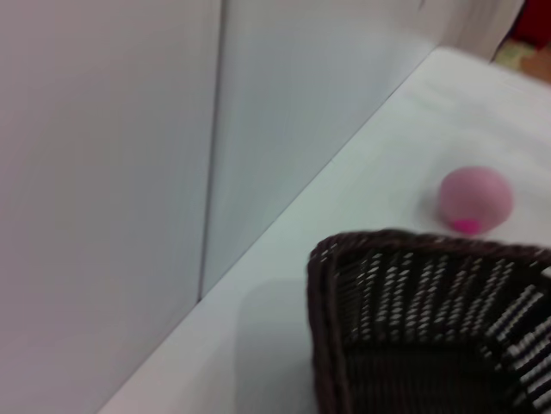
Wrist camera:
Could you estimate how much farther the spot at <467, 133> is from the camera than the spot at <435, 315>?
256 mm
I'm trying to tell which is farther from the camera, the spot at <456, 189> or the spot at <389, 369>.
the spot at <456, 189>
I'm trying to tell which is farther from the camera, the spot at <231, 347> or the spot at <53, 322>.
the spot at <231, 347>
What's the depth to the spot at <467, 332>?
395 mm
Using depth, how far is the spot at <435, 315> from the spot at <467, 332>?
36 mm
